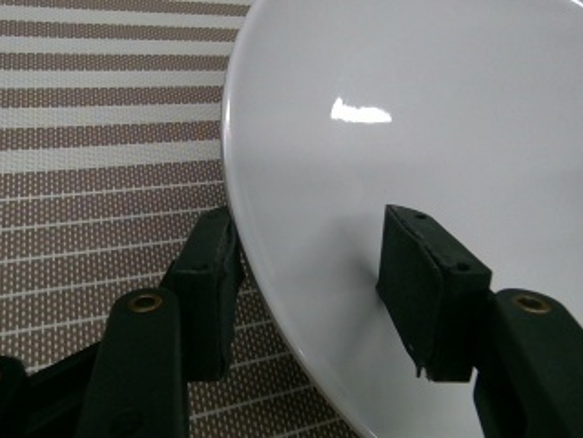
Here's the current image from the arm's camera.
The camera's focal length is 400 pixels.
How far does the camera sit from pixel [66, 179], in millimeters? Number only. 155
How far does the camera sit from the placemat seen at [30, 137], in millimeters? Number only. 160
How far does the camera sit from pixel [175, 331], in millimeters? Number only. 61
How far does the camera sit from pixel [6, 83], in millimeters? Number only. 169
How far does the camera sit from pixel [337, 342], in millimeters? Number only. 88
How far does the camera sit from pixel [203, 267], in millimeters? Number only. 74
